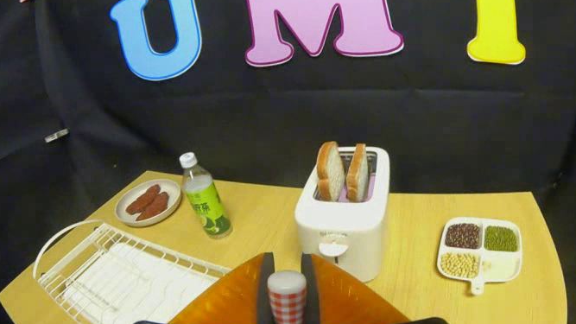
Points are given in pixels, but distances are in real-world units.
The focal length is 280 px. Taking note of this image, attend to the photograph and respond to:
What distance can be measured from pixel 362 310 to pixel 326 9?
59.4 cm

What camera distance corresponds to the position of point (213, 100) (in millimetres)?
697

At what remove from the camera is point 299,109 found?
25.64 inches

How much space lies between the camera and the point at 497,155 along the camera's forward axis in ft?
1.906

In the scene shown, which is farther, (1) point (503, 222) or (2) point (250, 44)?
(2) point (250, 44)

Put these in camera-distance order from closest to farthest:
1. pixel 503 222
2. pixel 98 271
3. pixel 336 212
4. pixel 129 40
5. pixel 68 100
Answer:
pixel 336 212
pixel 503 222
pixel 98 271
pixel 129 40
pixel 68 100

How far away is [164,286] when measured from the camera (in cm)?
44.0

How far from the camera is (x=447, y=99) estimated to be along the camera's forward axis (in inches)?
21.52

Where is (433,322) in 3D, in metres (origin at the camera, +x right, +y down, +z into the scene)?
(0.044, 0.058, 0.065)

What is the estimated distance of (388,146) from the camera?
64.7 cm

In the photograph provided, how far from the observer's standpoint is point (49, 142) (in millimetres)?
840

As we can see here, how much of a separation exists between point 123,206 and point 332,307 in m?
0.770

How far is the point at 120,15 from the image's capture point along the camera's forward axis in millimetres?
608

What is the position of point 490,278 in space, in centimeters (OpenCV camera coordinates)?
(31.3, 21.6, 31.9)

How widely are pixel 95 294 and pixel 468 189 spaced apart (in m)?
0.938

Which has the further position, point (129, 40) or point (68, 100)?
point (68, 100)

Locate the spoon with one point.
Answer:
(288, 311)

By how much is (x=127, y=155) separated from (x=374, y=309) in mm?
1090
